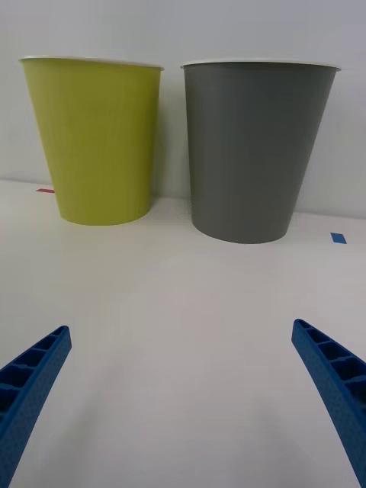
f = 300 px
the light green bin at pixel (98, 141) width, estimated (cm) = 17
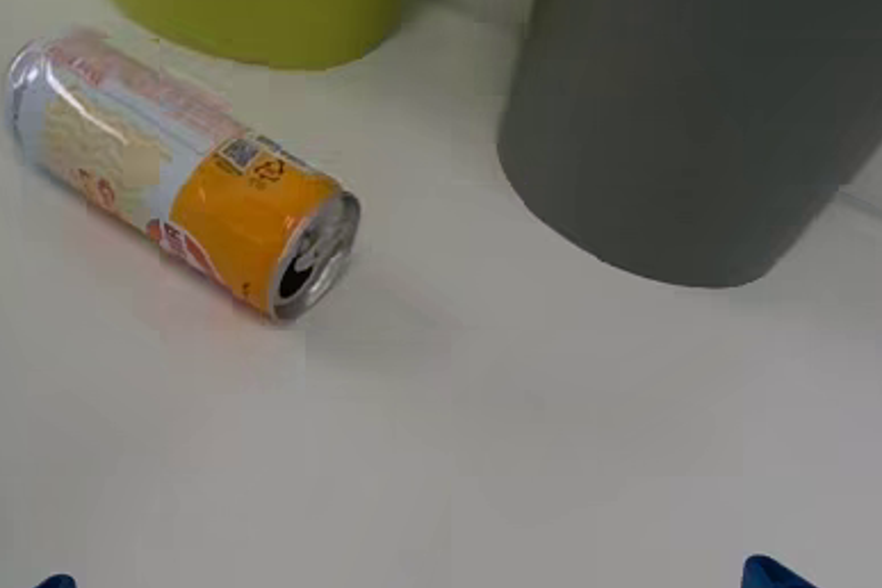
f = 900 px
the slim can at pixel (176, 172) width, estimated (cm) = 5
